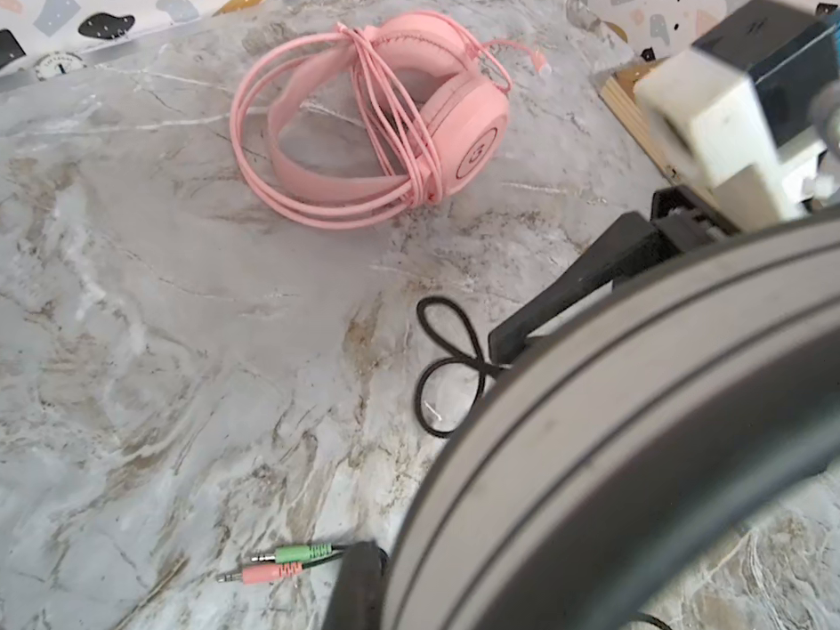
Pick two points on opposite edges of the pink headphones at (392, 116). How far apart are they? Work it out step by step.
Physical size ≈ 15.1 cm
Opposite edges: (363, 28), (421, 204)
Size in the image = √((421 − 363)² + (204 − 28)²) = 185 px
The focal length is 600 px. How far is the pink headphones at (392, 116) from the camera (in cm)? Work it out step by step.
Distance = focal length × physical size / size in the image = 600 × 15.1 / 185 = 49.0 cm
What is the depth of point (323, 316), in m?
0.453
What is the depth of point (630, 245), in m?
0.237
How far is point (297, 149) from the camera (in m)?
0.527
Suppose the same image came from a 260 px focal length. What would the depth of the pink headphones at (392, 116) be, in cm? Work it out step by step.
Distance = focal length × physical size / size in the image = 260 × 15.1 / 185 = 21.2 cm
